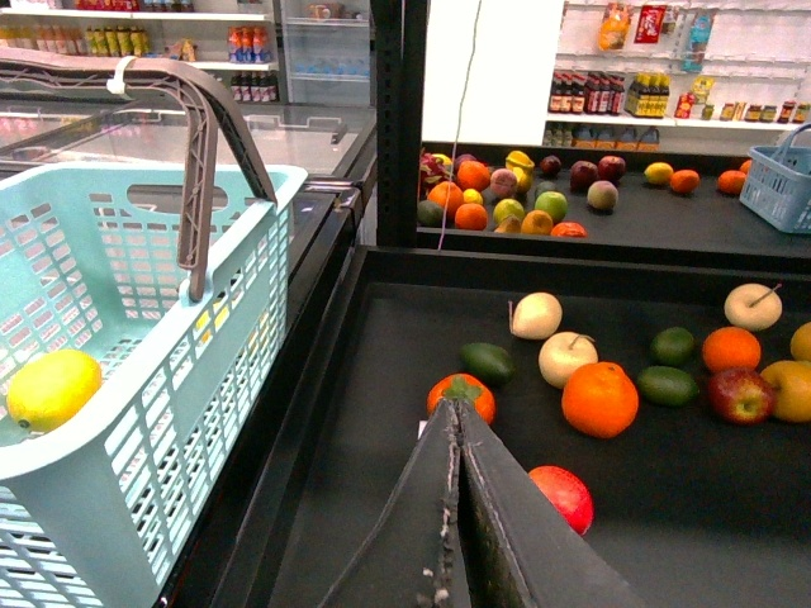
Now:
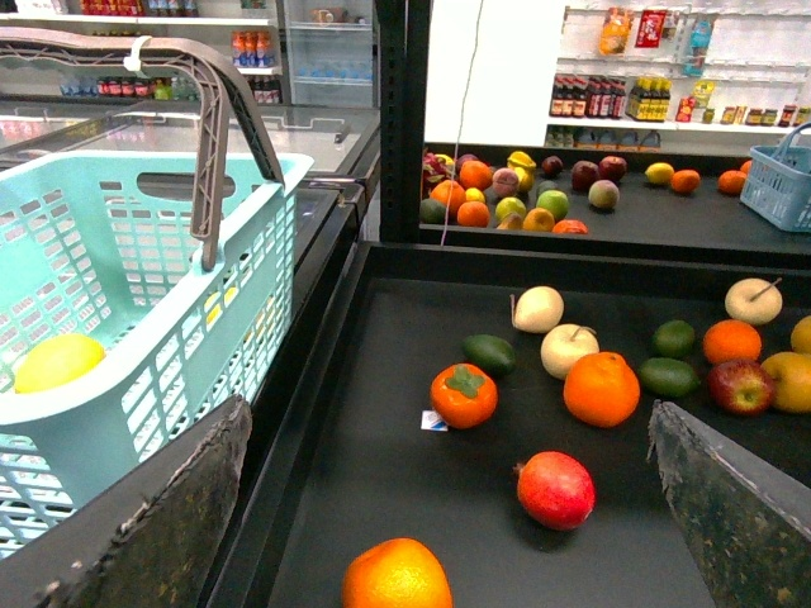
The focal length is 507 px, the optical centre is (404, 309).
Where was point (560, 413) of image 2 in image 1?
[558, 423]
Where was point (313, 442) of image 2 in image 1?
[309, 455]
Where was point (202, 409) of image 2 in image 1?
[191, 440]
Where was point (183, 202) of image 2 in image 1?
[175, 214]
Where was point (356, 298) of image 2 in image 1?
[353, 304]
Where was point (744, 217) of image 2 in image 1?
[743, 218]
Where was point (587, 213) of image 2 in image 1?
[585, 214]
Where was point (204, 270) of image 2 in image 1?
[192, 301]
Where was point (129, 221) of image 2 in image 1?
[120, 233]
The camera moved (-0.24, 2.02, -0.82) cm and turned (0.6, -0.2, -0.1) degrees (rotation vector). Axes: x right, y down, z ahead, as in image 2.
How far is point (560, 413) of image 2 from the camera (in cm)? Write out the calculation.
In image 1: (558, 423)
Lens distortion: small
Without the rotation = (558, 423) rotated by (-0.6, 0.2, 0.1) degrees = (560, 429)
Shift in y = 429 - 413 = 16 px
Pixels from centre = 429 - 309 = 120 px
Depth = (focal length * move down - pixels from centre * move ahead) / shift = (507 * 2.02 - 120 * (-0.82)) / 16 = (1024.14 - (-98.4)) / 16 = 1122.54 / 16 = 70.2 cm
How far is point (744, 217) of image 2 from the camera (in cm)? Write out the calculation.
In image 1: (743, 218)
Lens distortion: small
Without the rotation = (743, 218) rotated by (-0.6, 0.2, 0.1) degrees = (745, 224)
Shift in y = 224 - 217 = 7 px, too small to triangulate
Estimated depth: about 140.1 cm
